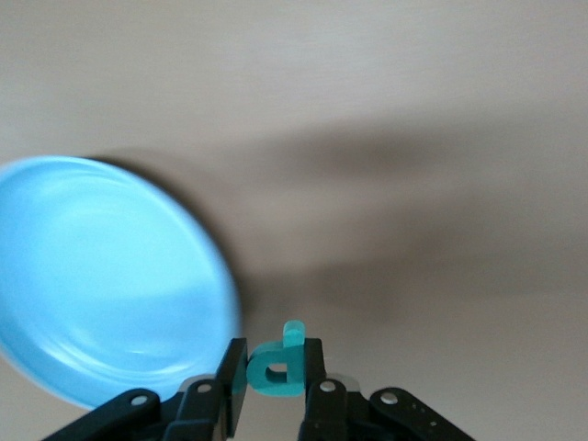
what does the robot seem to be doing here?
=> holding a small item near a dish, maybe to place it
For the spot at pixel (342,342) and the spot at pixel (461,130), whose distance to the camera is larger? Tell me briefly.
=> That would be the spot at pixel (342,342).
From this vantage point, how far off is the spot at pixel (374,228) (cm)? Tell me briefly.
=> The spot at pixel (374,228) sits about 21.6 centimeters away.
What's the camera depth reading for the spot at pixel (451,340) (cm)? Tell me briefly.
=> Around 23.2 centimeters.
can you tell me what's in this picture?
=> a black gripper is holding a small teal piece with a loop and a stubby top, next to a round blue dish on a plain pale surface.
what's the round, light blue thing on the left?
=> it looks like a shallow plate or dish.
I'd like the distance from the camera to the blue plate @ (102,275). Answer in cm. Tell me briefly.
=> Its depth is about 25.5 centimeters.
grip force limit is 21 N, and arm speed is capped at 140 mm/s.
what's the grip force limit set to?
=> the grip force limit is 21 N.
